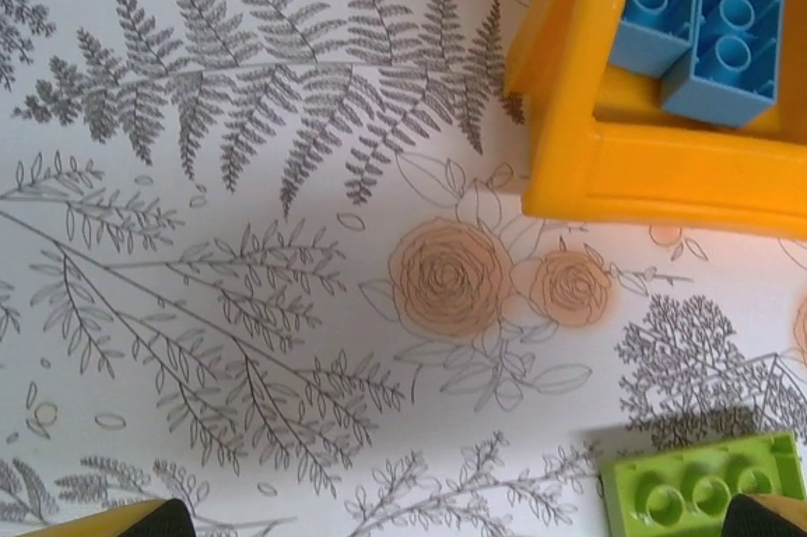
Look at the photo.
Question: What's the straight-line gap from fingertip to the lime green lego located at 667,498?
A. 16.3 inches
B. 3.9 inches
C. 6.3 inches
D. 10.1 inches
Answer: B

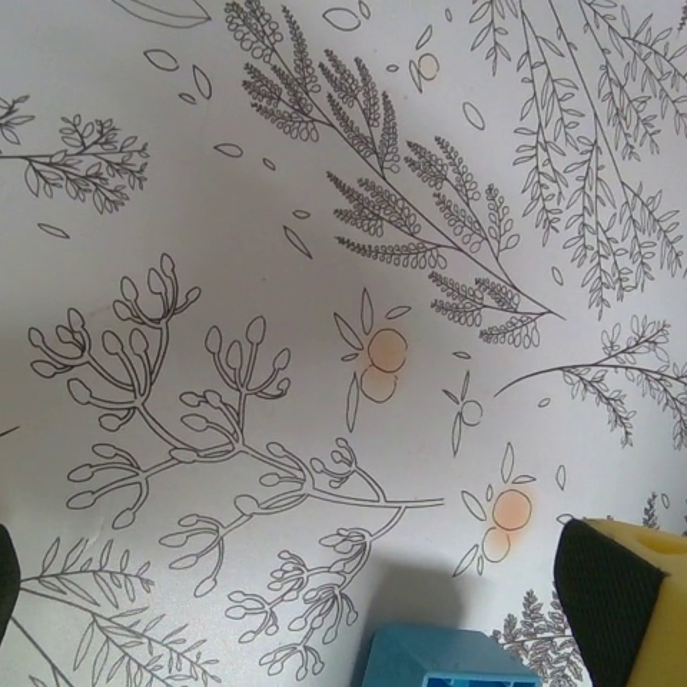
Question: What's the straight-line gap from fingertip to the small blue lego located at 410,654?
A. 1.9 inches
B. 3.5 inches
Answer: A

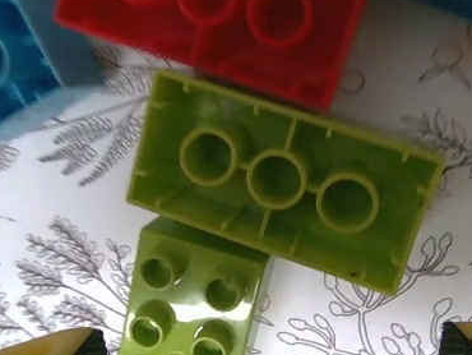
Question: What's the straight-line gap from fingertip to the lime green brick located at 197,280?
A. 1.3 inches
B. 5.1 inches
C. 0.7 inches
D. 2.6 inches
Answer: A

